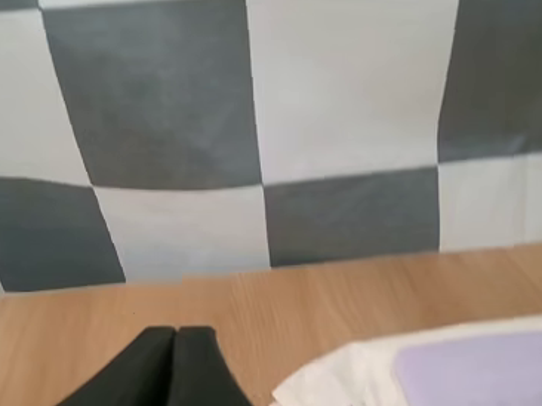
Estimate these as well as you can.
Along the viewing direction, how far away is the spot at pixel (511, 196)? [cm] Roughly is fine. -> Roughly 53 centimeters.
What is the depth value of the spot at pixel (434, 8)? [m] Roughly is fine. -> Roughly 0.44 meters.
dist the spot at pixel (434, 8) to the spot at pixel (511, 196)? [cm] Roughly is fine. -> Roughly 19 centimeters.
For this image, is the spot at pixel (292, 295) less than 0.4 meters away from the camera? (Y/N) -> N.
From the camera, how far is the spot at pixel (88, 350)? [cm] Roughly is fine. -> Roughly 45 centimeters.
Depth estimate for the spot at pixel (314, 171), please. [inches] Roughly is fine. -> Roughly 20 inches.
